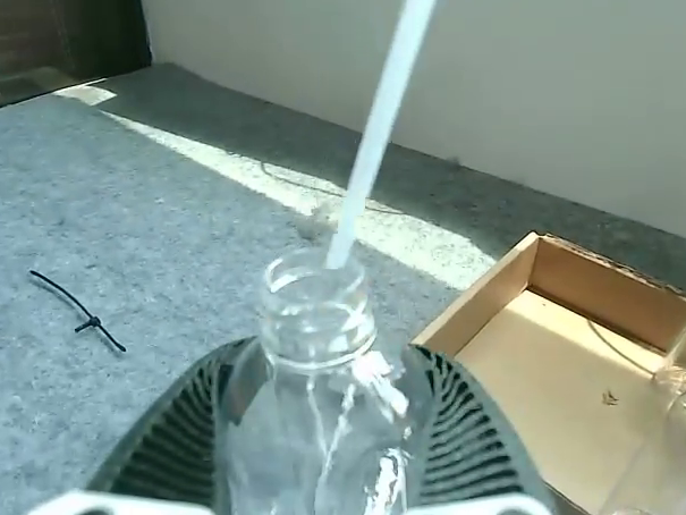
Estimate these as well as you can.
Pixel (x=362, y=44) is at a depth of 488mm.
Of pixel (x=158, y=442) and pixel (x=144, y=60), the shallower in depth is pixel (x=158, y=442).
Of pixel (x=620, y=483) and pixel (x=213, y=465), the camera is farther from pixel (x=620, y=483).
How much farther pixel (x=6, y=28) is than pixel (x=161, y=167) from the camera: 87mm.
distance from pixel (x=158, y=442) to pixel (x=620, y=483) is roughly 232mm
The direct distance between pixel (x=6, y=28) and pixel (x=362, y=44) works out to 396mm.
